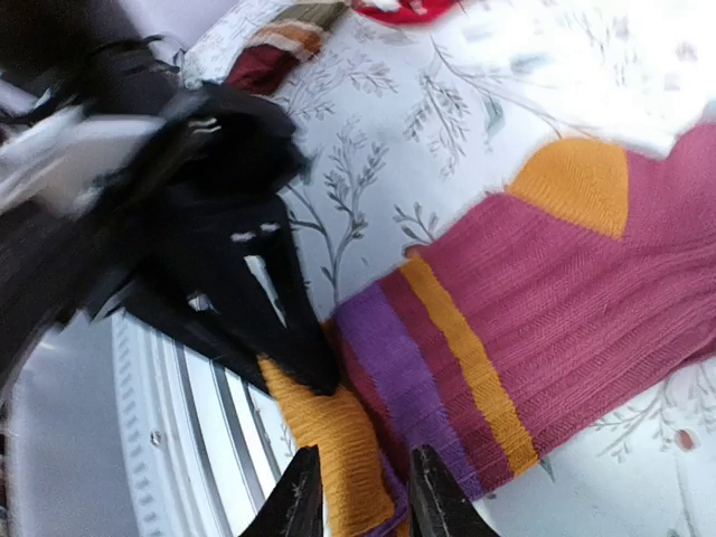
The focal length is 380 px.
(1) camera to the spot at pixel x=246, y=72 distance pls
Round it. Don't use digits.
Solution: Twenty-eight centimetres.
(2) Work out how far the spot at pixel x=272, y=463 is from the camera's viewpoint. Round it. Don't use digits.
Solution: Fifteen centimetres.
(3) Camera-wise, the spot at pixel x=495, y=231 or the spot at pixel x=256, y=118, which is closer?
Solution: The spot at pixel x=256, y=118.
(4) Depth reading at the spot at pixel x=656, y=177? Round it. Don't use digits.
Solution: Eleven centimetres.
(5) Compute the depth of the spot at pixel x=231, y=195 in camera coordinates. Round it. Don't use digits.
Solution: Twelve centimetres.
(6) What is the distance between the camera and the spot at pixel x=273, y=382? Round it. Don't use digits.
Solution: Thirteen centimetres.
